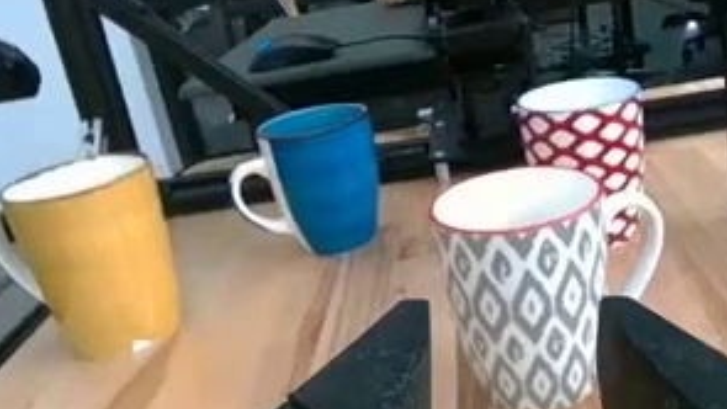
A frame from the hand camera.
The depth of the surface at x=681, y=264 is 50 centimeters.
The distance of the surface at x=582, y=316 from the surface at x=575, y=390 is about 4 centimeters.
The distance separating the surface at x=203, y=124 and the surface at x=681, y=264 is roughly 294 centimeters.
From the camera's viewpoint, the farther of the surface at x=203, y=124 and the surface at x=629, y=107 is the surface at x=203, y=124.
The z-distance from the camera to the surface at x=87, y=104 is 77 centimeters.
The surface at x=575, y=390 is at a depth of 39 centimeters.
